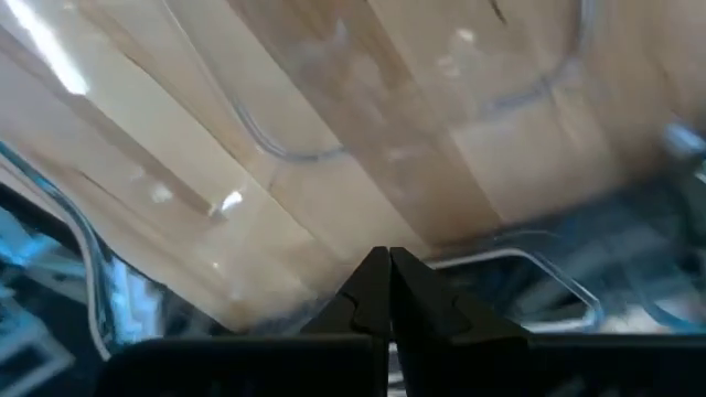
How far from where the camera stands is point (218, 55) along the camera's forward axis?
0.150 metres

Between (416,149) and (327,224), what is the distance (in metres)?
0.070

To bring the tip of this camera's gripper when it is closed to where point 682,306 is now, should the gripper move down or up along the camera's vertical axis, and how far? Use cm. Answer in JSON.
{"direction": "down", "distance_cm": 3.7}

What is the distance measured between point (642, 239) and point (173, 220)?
0.254 metres

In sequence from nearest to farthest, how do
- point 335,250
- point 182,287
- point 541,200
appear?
1. point 541,200
2. point 335,250
3. point 182,287

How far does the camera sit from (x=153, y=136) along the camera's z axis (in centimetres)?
17.8

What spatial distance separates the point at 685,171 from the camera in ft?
0.480

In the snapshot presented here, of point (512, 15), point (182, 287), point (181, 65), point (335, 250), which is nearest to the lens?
point (512, 15)

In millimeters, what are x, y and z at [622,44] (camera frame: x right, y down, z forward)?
(101, -59, 135)

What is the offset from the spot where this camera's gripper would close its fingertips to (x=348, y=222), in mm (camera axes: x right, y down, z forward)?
(-16, -6, 95)

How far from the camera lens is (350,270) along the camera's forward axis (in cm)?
23.1

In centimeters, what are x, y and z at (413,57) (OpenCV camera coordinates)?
(2.2, -5.8, 14.4)

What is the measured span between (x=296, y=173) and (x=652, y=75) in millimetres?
160

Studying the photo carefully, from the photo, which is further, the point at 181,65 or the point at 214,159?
the point at 214,159

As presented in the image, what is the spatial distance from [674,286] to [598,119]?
0.334 ft

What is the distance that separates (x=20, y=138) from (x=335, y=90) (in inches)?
6.72

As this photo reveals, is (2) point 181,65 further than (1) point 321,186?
No

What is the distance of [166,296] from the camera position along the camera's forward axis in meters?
0.259

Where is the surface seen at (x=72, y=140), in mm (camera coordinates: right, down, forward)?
(-149, -31, 184)

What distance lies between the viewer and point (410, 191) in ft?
0.614

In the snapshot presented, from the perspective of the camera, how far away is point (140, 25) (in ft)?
0.475

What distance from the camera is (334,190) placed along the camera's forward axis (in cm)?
19.1

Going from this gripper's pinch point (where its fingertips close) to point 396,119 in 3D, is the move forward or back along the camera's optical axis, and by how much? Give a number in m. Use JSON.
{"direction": "forward", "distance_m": 0.053}

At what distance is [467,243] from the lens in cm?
20.6

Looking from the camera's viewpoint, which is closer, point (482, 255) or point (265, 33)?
point (265, 33)

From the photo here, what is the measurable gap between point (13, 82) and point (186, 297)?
16.4cm

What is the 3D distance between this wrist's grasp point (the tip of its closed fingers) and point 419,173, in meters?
0.080
